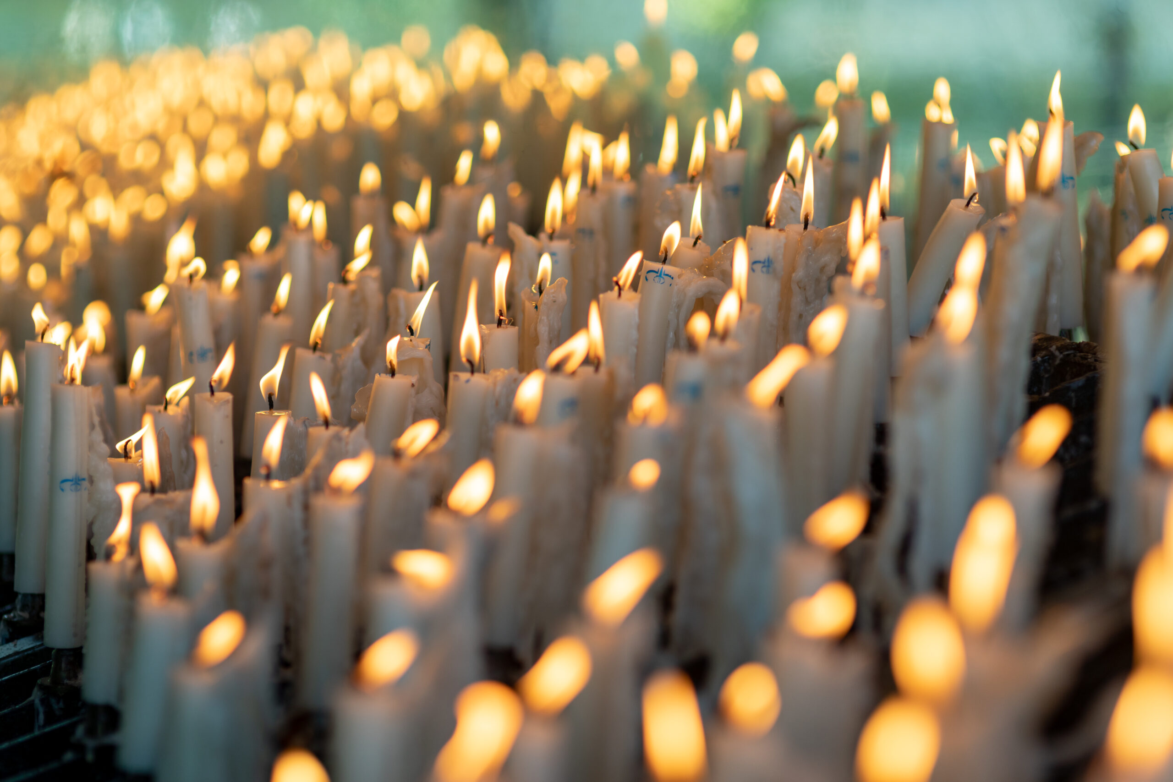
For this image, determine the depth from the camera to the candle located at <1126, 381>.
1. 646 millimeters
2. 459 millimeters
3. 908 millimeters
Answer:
1
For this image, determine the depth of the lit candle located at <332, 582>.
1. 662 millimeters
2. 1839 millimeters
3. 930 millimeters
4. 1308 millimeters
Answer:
1
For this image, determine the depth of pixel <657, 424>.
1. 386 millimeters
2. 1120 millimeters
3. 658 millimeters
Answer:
3
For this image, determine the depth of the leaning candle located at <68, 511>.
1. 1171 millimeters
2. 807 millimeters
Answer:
2
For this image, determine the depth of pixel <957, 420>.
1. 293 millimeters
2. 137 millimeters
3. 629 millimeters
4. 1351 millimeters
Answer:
3
